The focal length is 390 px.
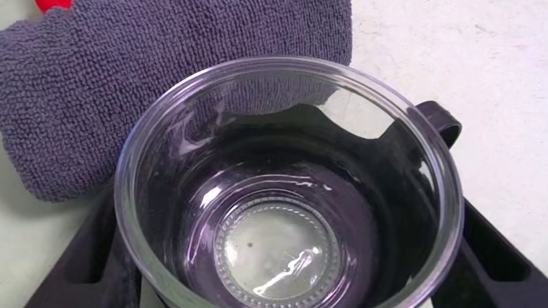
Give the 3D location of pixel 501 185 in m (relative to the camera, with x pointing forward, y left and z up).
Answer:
(0.164, -0.092, -0.013)

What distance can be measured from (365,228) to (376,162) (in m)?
0.020

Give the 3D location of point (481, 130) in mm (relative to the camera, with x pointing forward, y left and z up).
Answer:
(180, -91, 10)

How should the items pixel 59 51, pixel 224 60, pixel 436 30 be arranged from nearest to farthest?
pixel 59 51, pixel 224 60, pixel 436 30

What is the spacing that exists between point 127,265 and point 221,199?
48mm

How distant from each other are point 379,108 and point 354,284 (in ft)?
0.167

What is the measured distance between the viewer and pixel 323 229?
0.127m

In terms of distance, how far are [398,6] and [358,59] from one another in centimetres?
5.4

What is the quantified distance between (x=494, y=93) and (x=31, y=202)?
8.08 inches

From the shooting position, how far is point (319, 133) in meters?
0.125

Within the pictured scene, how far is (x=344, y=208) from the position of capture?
12.6 cm

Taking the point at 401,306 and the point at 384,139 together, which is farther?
the point at 384,139

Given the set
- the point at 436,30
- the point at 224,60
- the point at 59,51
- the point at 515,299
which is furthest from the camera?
the point at 436,30

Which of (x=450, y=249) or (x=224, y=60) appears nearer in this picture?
(x=450, y=249)

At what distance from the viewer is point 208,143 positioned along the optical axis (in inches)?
4.68

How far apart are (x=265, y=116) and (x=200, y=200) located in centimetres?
3.3

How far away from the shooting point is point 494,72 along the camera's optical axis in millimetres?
205

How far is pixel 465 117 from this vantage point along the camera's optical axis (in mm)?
183

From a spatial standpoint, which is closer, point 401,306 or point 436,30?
point 401,306

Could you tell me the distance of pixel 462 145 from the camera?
17.3cm

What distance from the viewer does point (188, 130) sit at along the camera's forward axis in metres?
0.112

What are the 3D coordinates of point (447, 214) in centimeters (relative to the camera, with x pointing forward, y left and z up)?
(9.1, -3.9, -1.4)

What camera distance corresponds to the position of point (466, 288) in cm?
8.4
